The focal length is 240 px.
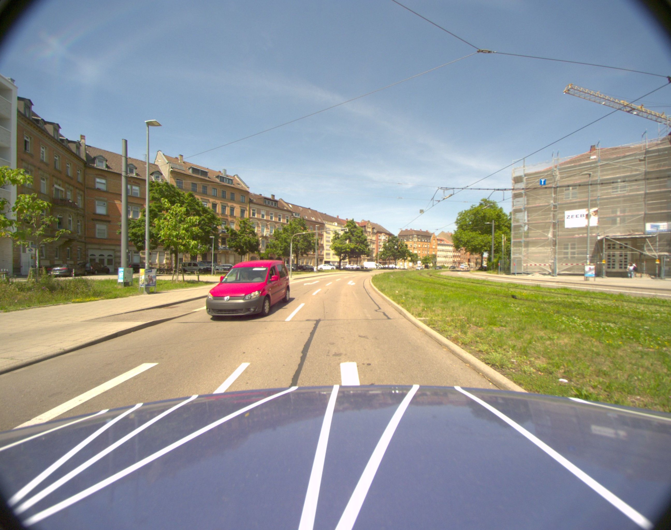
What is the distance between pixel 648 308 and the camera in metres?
8.44

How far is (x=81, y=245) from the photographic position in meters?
33.5

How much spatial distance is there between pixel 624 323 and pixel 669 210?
2898 cm

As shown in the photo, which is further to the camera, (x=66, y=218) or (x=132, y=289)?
(x=66, y=218)

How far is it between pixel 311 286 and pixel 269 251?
42.9m

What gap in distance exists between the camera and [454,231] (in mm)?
55376

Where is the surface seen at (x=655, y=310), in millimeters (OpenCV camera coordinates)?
(10741, 1433, 7955)

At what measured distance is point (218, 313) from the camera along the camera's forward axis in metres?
6.60

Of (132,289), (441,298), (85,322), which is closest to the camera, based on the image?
(85,322)

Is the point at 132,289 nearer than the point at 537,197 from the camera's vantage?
Yes

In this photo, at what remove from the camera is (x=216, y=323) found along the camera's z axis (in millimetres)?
7269

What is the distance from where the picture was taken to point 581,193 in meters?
26.8

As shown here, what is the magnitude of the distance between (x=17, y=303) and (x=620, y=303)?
72.7 feet

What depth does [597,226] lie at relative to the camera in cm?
2496

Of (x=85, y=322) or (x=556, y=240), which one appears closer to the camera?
(x=85, y=322)

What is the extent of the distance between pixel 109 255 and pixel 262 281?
1713 inches

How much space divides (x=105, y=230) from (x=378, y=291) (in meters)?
45.1

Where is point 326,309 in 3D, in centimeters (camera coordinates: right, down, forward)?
(-42, 160, 912)

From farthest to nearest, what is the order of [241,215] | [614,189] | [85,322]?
[241,215] → [614,189] → [85,322]

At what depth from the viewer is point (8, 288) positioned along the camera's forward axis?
8698 mm

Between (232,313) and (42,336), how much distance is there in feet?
13.3

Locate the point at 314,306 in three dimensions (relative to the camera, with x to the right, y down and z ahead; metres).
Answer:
(-0.93, 1.61, 9.70)

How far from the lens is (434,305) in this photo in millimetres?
8550
